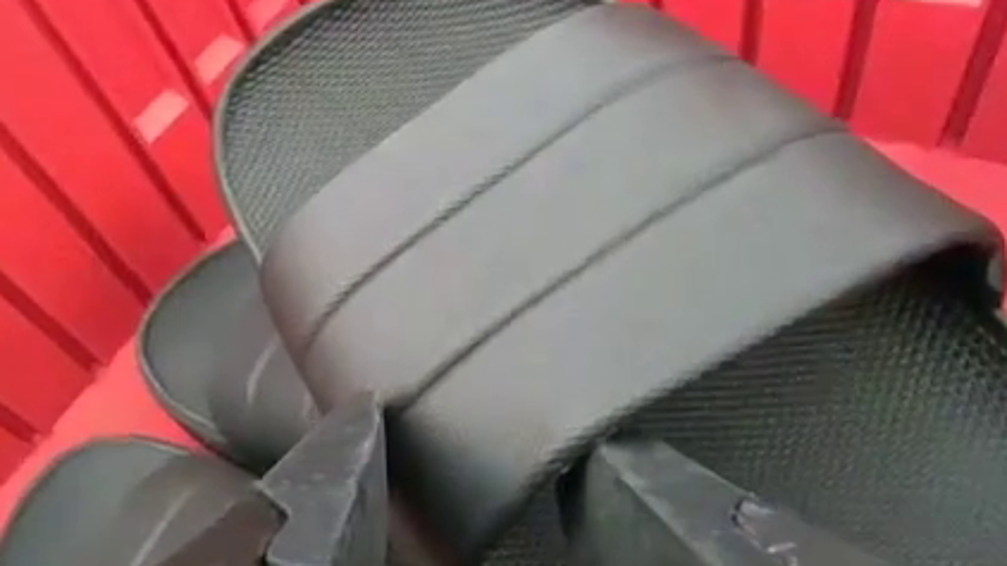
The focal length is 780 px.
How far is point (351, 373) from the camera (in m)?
0.115
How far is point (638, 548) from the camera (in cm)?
7.7
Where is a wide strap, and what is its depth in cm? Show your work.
Position in the image: (616, 211)
Edges: (315, 394), (836, 124)
Span in pixels = √((836 − 315)² + (394 − 124)²) = 587 px
Physical span ≈ 8.7 cm
Depth = focal length × physical span ÷ span in pixels = 780 × 8.7 ÷ 587 = 11.6 cm
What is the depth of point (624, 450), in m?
0.086
